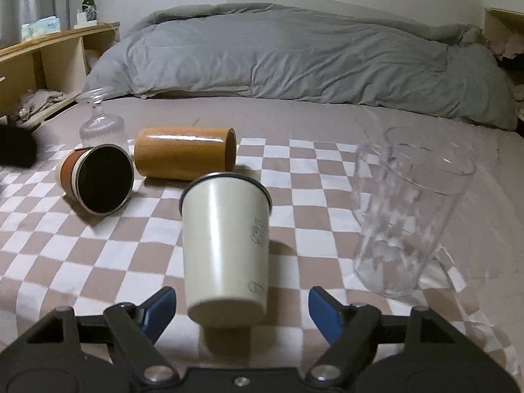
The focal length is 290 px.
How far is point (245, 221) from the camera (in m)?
0.159
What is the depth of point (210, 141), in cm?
32.4
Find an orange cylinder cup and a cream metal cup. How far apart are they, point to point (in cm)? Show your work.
Orange cylinder cup: pixel (185, 154), depth ~ 32.9 cm
Cream metal cup: pixel (227, 246), depth ~ 14.8 cm
Difference in the image plane ~ 11.2 cm
Depth difference = 32.9 - 14.8 = 18.1 cm
Distance = sqrt(difference in the image plane**2 + depth difference**2) = sqrt(11.2**2 + 18.1**2) = 21.3 cm
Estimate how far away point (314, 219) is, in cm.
30.7
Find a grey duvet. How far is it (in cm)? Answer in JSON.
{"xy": [296, 54], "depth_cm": 88.3}
